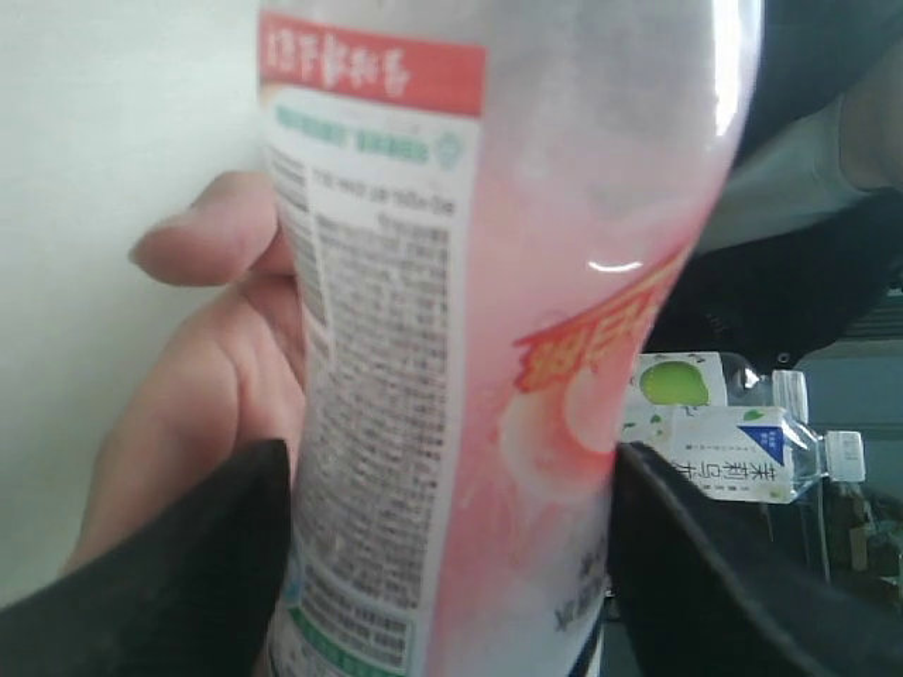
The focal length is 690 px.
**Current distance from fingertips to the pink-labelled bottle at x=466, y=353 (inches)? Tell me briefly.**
Measured from the fingertips, the pink-labelled bottle at x=466, y=353 is 1.6 inches away.

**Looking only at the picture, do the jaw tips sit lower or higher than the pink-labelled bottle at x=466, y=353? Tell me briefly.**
In the picture, the jaw tips appear lower than the pink-labelled bottle at x=466, y=353.

